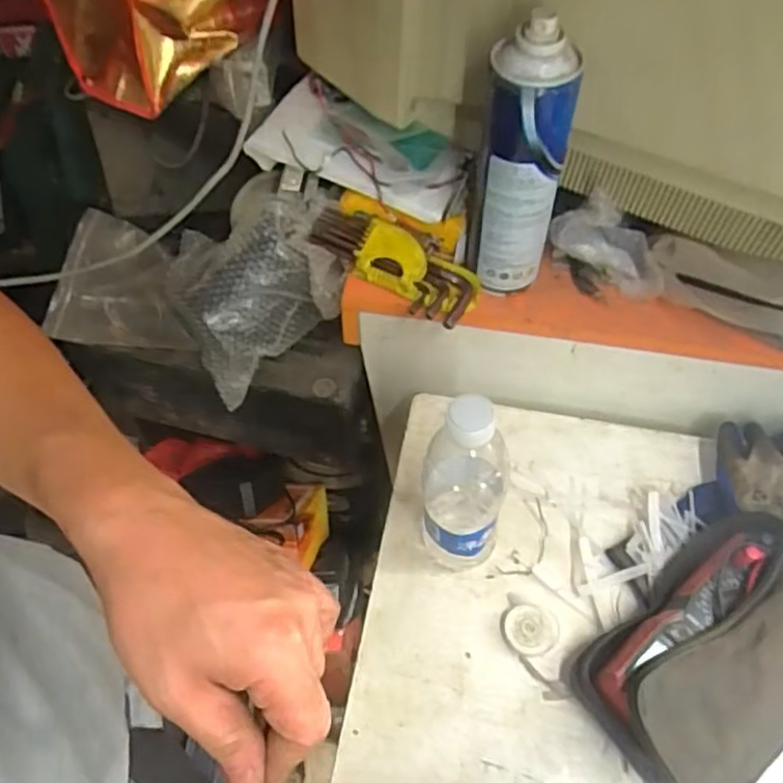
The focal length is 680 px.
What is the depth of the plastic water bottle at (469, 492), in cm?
52.1
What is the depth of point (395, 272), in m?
0.611
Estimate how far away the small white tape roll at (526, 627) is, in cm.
56.2
